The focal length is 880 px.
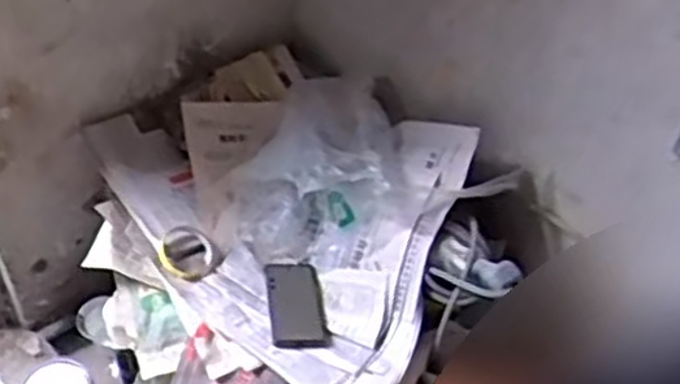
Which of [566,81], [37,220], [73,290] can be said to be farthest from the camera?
[73,290]

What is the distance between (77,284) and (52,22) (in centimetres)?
61.6

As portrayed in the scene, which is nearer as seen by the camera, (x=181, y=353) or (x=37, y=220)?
(x=181, y=353)

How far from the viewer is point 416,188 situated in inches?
51.01

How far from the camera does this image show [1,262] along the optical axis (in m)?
1.596

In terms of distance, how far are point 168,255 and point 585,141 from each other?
0.641 metres

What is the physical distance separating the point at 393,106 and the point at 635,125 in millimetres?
486

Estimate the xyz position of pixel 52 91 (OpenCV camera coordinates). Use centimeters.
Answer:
(-46.9, -16.4, 140.1)

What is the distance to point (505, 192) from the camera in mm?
1380

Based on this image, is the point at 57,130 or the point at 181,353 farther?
the point at 57,130

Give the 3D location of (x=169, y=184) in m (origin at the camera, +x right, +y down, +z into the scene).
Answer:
(-0.289, -0.013, 1.473)

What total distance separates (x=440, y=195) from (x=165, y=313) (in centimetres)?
43.9

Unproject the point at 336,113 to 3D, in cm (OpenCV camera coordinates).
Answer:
(-0.8, -13.7, 156.3)

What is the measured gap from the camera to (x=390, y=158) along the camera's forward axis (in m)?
1.358

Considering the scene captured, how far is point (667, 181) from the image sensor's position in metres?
1.249

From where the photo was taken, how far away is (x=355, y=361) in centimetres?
125.5

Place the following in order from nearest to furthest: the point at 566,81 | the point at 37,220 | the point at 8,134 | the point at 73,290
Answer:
the point at 566,81 → the point at 8,134 → the point at 37,220 → the point at 73,290

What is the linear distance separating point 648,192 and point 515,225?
0.215 m

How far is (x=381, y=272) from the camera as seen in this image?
1.315 metres

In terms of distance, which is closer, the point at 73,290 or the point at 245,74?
the point at 245,74

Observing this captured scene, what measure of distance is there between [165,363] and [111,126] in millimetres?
448

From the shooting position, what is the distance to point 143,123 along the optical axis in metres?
1.514

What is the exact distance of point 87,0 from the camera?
1369 mm
